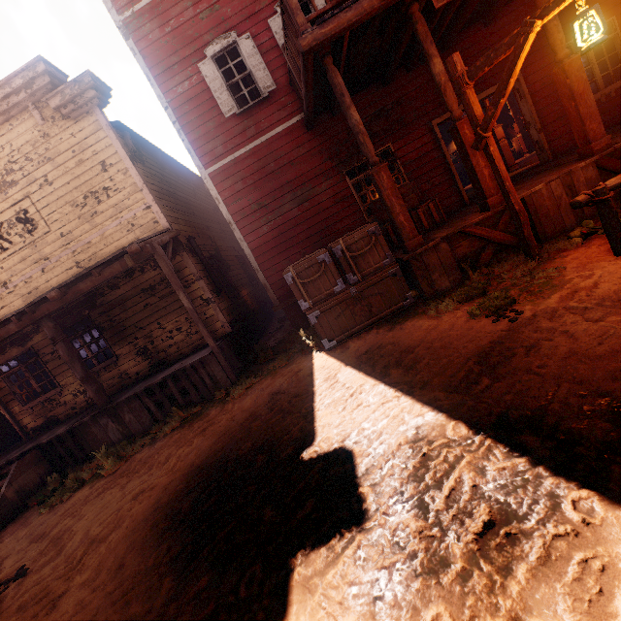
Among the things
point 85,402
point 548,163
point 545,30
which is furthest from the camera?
point 85,402

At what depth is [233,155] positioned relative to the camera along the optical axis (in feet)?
26.7

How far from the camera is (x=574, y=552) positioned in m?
1.51

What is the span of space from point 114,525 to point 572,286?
6.56 meters

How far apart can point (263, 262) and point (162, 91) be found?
4.92 meters

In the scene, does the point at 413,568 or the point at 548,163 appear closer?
the point at 413,568

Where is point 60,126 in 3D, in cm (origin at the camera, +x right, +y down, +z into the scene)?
(-638, -470, 793)

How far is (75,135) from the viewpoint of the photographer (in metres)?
7.98

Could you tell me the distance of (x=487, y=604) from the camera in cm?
150

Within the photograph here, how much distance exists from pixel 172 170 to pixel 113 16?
421 centimetres

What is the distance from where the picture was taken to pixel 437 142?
807cm

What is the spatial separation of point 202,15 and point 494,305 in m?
9.41

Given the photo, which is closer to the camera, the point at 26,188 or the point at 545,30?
the point at 545,30

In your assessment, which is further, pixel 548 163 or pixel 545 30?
pixel 548 163

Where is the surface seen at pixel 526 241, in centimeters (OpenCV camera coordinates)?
(345, -111, 496)

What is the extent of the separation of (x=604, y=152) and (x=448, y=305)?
3865mm

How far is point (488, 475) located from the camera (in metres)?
2.11

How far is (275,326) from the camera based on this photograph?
41.1 feet

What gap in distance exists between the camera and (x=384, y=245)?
19.8 ft

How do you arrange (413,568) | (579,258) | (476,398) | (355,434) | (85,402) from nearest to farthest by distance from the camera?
(413,568)
(476,398)
(355,434)
(579,258)
(85,402)

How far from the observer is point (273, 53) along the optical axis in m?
7.71

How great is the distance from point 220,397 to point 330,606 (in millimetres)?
5581

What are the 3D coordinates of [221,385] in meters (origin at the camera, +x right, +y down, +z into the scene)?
(-2.05, 1.74, 7.18)
